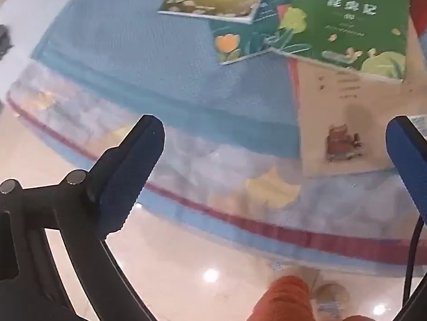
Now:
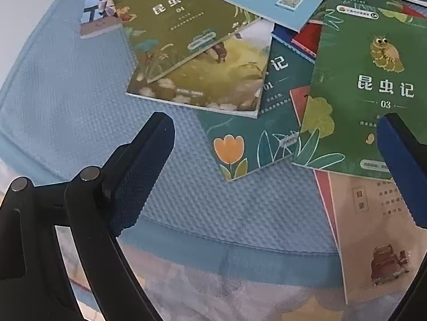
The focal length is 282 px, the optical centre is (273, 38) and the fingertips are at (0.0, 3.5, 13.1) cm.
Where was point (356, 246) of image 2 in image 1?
[313, 121]
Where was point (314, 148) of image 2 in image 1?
[287, 39]
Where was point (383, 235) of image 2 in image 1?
[339, 116]
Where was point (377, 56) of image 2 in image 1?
out of view
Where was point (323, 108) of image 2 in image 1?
[299, 15]
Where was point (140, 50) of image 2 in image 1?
out of view
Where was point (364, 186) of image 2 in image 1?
[326, 73]
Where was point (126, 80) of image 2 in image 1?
[159, 3]
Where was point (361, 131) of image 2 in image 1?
[326, 31]
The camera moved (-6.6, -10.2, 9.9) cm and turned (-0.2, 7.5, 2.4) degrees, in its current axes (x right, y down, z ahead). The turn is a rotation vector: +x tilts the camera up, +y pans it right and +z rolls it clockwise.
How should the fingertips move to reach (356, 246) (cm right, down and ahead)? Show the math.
In image 1: (313, 121)
Lens distortion: too large to triangulate
Depth ~ 19.8 cm
Right of the camera ~ 7.6 cm
Down from the camera ~ 18.9 cm
Offset = (right, down, depth) - fingertips = (7.6, 18.9, 19.8) - (0.0, 3.5, 13.1) = (7.6, 15.4, 6.7) cm
If I closed now, would that point be between the fingertips? no
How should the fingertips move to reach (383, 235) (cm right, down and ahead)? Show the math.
In image 1: (339, 116)
Lens distortion: too large to triangulate
Depth ~ 20.0 cm
Right of the camera ~ 10.3 cm
Down from the camera ~ 18.3 cm
Offset = (right, down, depth) - fingertips = (10.3, 18.3, 20.0) - (0.0, 3.5, 13.1) = (10.3, 14.8, 6.9) cm
If I closed now, would that point be between the fingertips? no
